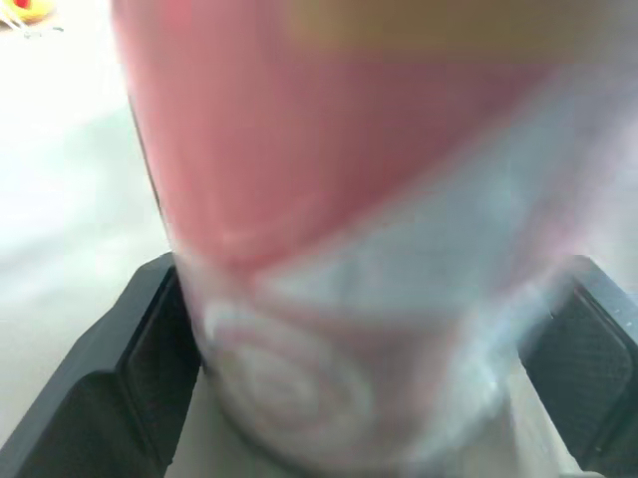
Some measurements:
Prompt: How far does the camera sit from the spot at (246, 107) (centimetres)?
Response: Roughly 5.5 centimetres

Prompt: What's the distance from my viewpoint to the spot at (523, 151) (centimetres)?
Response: Roughly 6.4 centimetres

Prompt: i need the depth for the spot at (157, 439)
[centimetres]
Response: Roughly 6.4 centimetres

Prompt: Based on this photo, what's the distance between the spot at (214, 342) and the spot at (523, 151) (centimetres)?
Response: Roughly 6.1 centimetres

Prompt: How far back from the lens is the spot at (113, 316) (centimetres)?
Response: Roughly 6.3 centimetres

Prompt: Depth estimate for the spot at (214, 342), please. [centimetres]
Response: Roughly 6.7 centimetres

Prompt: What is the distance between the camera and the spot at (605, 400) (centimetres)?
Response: Roughly 6.2 centimetres

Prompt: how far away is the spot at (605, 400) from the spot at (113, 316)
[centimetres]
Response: Roughly 8.1 centimetres

